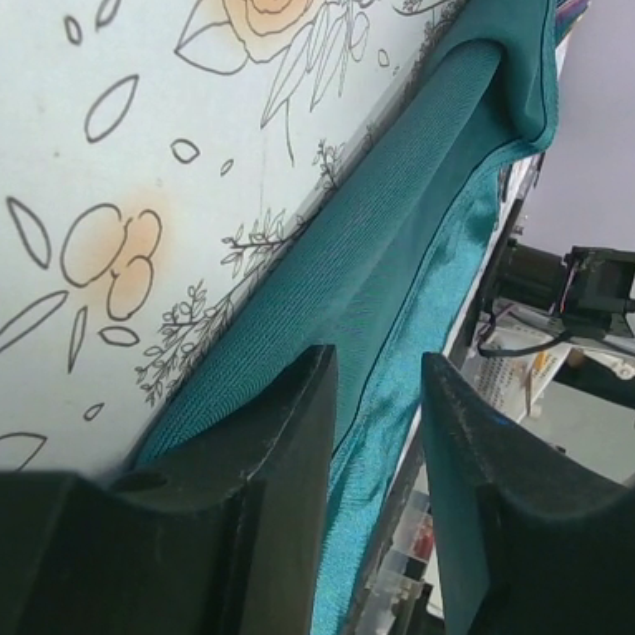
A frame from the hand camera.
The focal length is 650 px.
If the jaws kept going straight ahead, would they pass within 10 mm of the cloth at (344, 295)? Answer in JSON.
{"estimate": false}

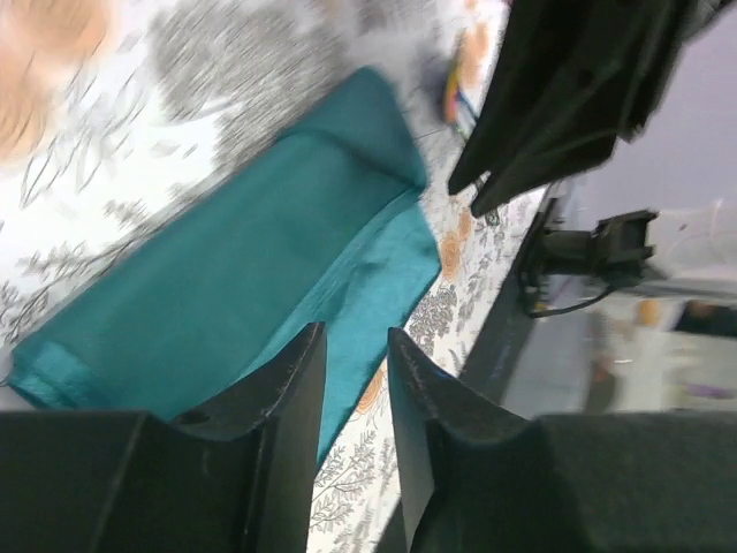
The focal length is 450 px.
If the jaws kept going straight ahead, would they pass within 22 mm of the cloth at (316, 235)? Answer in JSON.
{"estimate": false}

